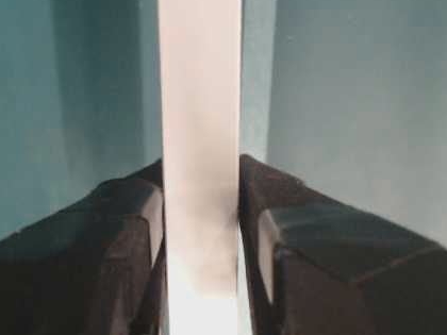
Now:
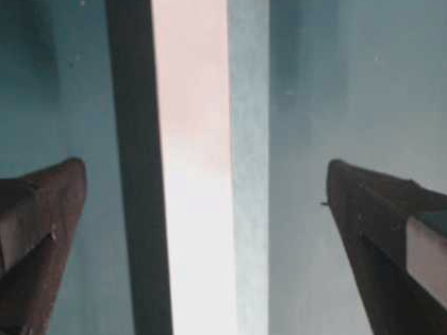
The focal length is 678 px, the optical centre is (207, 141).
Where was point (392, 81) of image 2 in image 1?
[363, 19]
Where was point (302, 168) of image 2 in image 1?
[295, 77]
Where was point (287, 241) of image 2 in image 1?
[281, 129]
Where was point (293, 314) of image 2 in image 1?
hidden
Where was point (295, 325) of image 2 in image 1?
hidden
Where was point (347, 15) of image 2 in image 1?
out of view
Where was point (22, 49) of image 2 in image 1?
out of view
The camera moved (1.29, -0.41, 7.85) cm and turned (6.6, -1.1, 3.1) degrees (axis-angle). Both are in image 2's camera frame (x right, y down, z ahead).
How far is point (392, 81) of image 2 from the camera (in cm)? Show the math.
Same point in image 1: (363, 19)
Lens distortion: small
Corrected for the turn = (363, 19) rotated by (-6.6, 1.1, -3.1) degrees = (370, 89)
Shift in x = 370 − 392 = -22 px
Pixels from centre = 370 − 207 = 163 px
Depth = (focal length × move right − pixels from centre × move ahead) / shift = (678 × 1.29 − 163 × 7.85) / (-22) = (874.62 − 1279.55) / (-22) = -404.93 / (-22) = 18.4 cm
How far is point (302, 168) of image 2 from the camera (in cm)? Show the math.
Same point in image 1: (295, 77)
Lens distortion: small
Corrected for the turn = (295, 77) rotated by (-6.6, 1.1, -3.1) degrees = (306, 150)
Shift in y = 150 − 168 = -18 px
Pixels from centre = 150 − 141 = 9 px
Depth = (focal length × move down − pixels from centre × move ahead) / shift = (678 × (-0.41) − 9 × 7.85) / (-18) = (-277.98 − 70.65) / (-18) = -348.63 / (-18) = 19.4 cm
